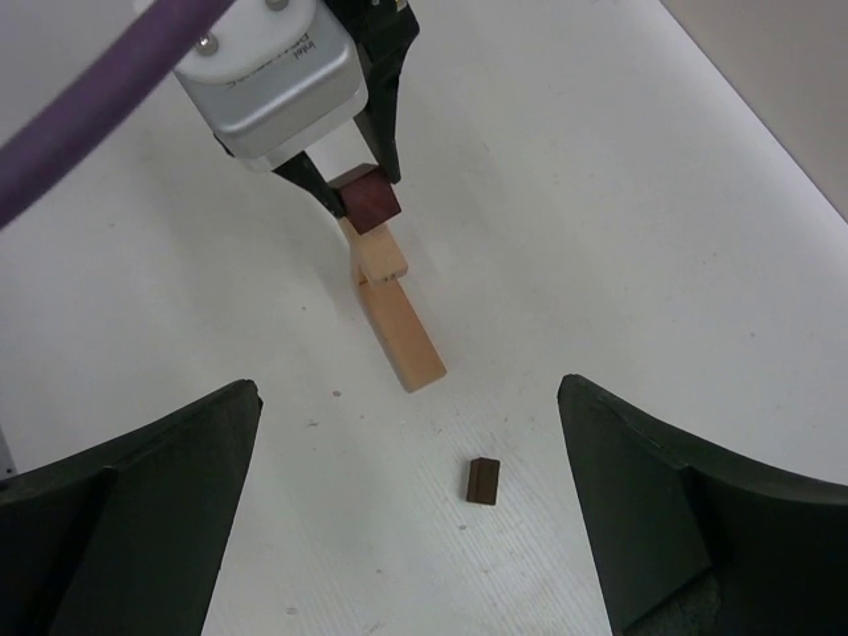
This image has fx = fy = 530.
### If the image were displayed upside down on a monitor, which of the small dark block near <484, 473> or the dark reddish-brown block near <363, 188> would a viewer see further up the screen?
the small dark block

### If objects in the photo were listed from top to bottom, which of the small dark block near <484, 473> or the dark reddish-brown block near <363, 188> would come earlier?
the dark reddish-brown block

